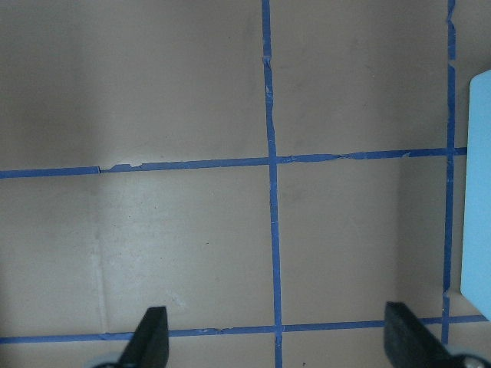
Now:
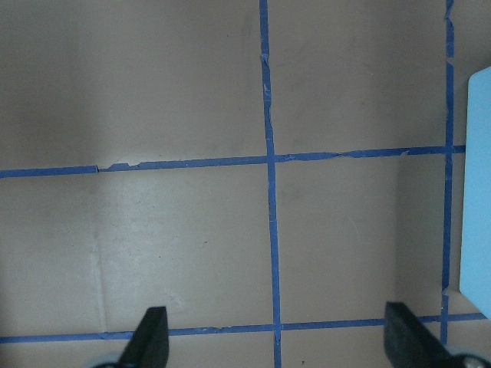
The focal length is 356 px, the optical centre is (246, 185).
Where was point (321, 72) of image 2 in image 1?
[323, 74]
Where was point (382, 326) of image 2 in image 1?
[383, 327]
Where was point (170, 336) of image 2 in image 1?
[171, 337]
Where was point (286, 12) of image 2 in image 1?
[288, 14]
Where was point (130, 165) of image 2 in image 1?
[132, 166]
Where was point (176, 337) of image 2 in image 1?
[177, 338]
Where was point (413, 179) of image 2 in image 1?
[414, 181]
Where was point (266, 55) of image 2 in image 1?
[268, 57]
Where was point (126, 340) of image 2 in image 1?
[127, 340]
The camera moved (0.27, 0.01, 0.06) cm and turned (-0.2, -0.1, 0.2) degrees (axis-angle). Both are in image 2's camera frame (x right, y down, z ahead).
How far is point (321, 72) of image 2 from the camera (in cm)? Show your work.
Same point in image 1: (323, 74)
Lens distortion: small
With the camera's turn undone = (323, 74) rotated by (0.2, 0.1, -0.2) degrees = (323, 72)
Disparity in x = 323 - 321 = 2 px, too small to triangulate
Depth ≈ 45.8 cm
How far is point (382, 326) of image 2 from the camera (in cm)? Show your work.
Same point in image 1: (383, 327)
Lens distortion: small
With the camera's turn undone = (383, 327) rotated by (0.2, 0.1, -0.2) degrees = (384, 325)
Disparity in x = 384 - 382 = 2 px, too small to triangulate
Depth ≈ 51.2 cm
